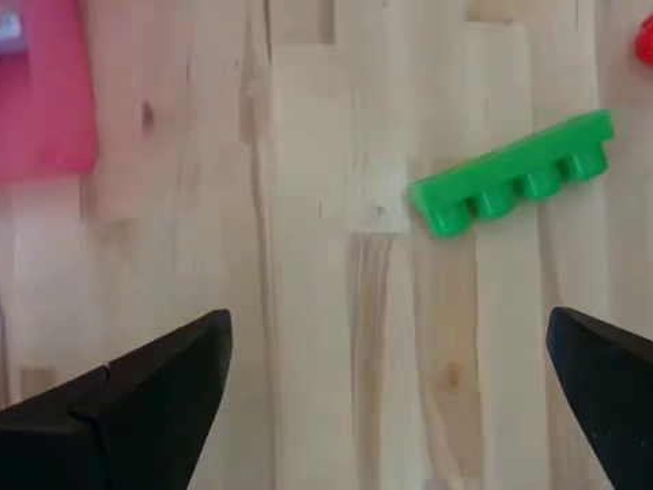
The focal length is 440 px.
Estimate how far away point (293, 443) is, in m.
0.29
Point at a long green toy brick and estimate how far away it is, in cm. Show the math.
Location: (559, 155)
Edge pixels: (423, 214), (613, 136)
Size in pixels = √((613 − 423)² + (214 − 136)²) = 205 px
Real size ≈ 12.6 cm
Depth = focal length × real size / size in pixels = 440 × 12.6 / 205 = 27.0 cm
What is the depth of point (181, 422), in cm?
8.1
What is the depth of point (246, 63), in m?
0.29
